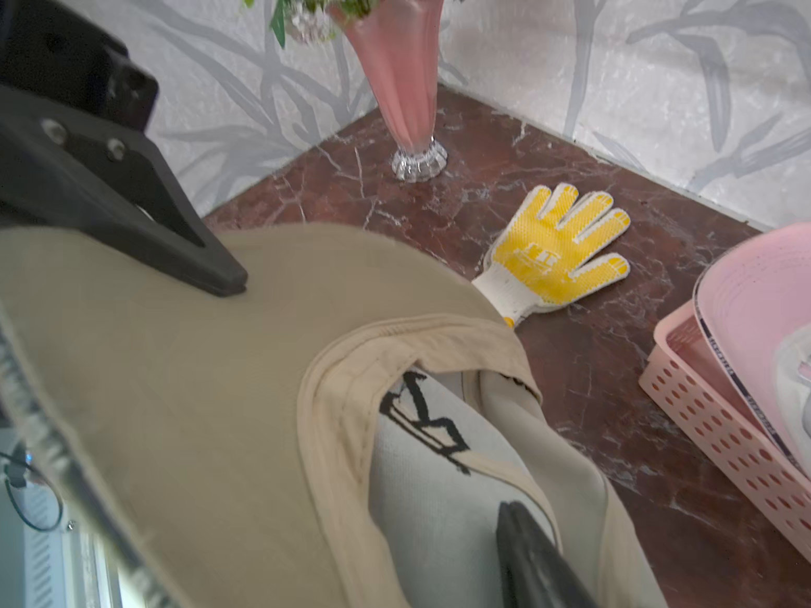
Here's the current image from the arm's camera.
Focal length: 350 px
Aligning the TCP with the pink basket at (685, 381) requires a shift to the right.
Along where the gripper points, the separation between its tips and the yellow glove is 33 centimetres.
To line up with the yellow glove, the gripper must shift right.
The camera is separated from the pink basket by 28 centimetres.
